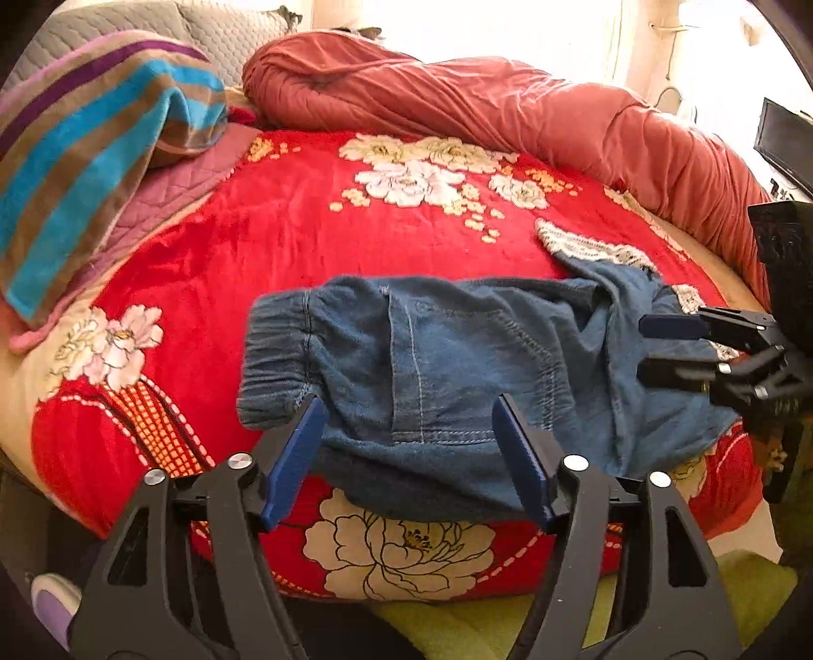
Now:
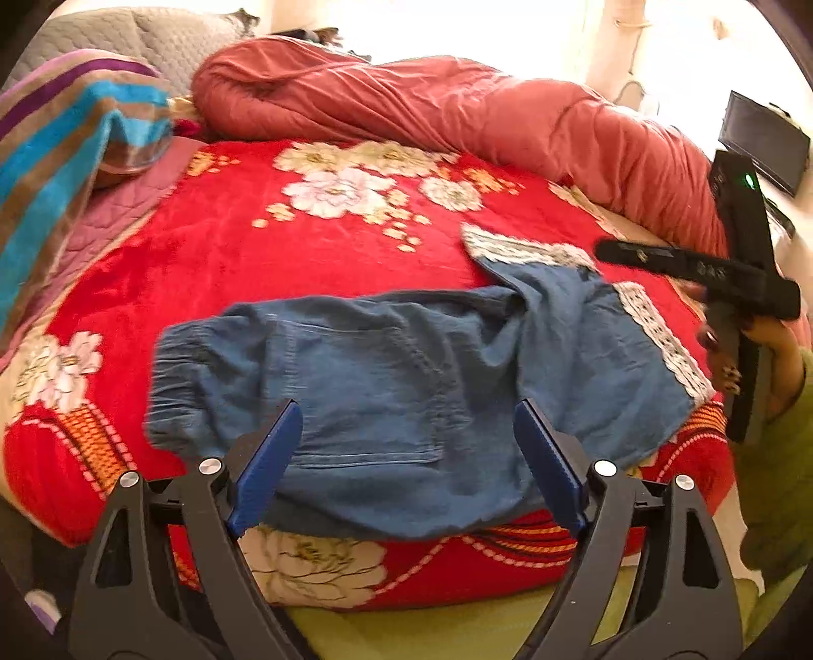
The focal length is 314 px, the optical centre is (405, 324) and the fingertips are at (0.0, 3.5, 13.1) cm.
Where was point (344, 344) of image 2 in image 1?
[453, 324]
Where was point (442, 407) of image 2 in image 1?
[551, 388]
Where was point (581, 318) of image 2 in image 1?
[651, 313]
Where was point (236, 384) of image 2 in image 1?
[353, 357]
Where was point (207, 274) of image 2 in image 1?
[284, 252]
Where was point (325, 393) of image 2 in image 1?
[445, 369]
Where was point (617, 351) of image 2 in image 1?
[681, 348]
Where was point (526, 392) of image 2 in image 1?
[615, 378]
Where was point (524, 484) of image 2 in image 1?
[624, 461]
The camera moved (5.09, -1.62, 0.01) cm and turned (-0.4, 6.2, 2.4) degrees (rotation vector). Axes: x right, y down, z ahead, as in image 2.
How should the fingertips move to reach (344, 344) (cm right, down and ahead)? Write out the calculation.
In image 1: (453, 324)
Lens distortion: small
Without the rotation = (453, 324) rotated by (0.4, -6.2, -2.4) degrees = (419, 321)
Disparity in x = 419 - 344 = 75 px
Pixels from centre = 419 - 405 = 14 px
Depth = (focal length × move right - pixels from centre × move ahead) / disparity = (314 × 5.09 - 14 × 0.01) / 75 = (1598.26 - 0.14) / 75 = 1598.12 / 75 = 21.3 cm
Right of the camera = (x - centre x) × depth / focal length = (344 - 405) × 21.3 / 314 = -4.1 cm
Down from the camera = (y - centre y) × depth / focal length = (344 - 324) × 21.3 / 314 = 1.4 cm
Offset = (right, down, depth) - fingertips = (-4.1, 1.4, 21.3) - (0.0, 3.5, 13.1) = (-4.1, -2.1, 8.2) cm
Would the fingertips close on that exact spot? no
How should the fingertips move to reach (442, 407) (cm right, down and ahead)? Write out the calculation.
In image 1: (551, 388)
Lens distortion: too large to triangulate
Depth ≈ 19.5 cm
Right of the camera ≈ 2.3 cm
Down from the camera ≈ 5.4 cm
Offset = (right, down, depth) - fingertips = (2.3, 5.4, 19.5) - (0.0, 3.5, 13.1) = (2.3, 1.9, 6.4) cm
Would the fingertips close on that exact spot? no
